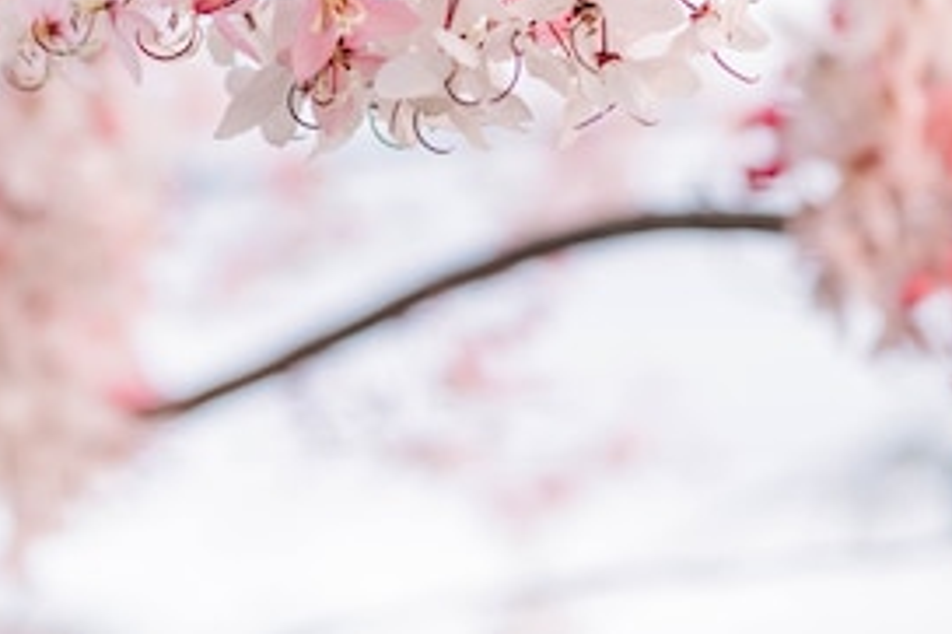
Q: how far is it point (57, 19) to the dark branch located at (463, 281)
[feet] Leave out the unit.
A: 1.8
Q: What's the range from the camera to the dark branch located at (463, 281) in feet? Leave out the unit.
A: 4.7
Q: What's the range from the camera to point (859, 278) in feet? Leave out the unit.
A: 4.3
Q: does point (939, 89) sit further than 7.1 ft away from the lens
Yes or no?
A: no
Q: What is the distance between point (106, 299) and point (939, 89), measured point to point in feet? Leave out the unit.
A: 2.0
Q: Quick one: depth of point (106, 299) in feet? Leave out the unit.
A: 6.0
